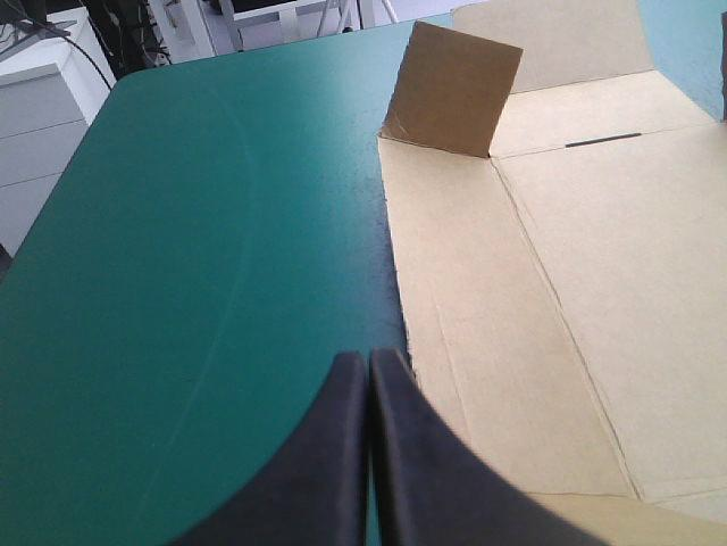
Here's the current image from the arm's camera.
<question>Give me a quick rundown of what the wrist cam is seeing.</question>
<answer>A teal-green work surface fills the left and middle of the view, with a sheet of brown cardboard lying on the right. Two dark gripper fingers point in from the bottom edge. Behind the surface there's a white drawer unit, some dark cables and pale metal framing.</answer>
<question>Taking depth into account, what's the distance between point (248, 23) and point (359, 87) in centimeters?</question>
<answer>270.7 cm</answer>
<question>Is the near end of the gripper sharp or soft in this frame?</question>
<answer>The gripper fingers look soft and a bit blurred.</answer>
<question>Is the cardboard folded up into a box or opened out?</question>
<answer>It's opened out mostly flat, with a couple of flaps sticking up at the far end.</answer>
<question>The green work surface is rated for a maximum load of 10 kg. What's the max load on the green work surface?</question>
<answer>It's rated for 10 kg.</answer>
<question>Which is further into the scene, the box seen at (568, 286) or point (329, 192)?</question>
<answer>Point (329, 192)</answer>
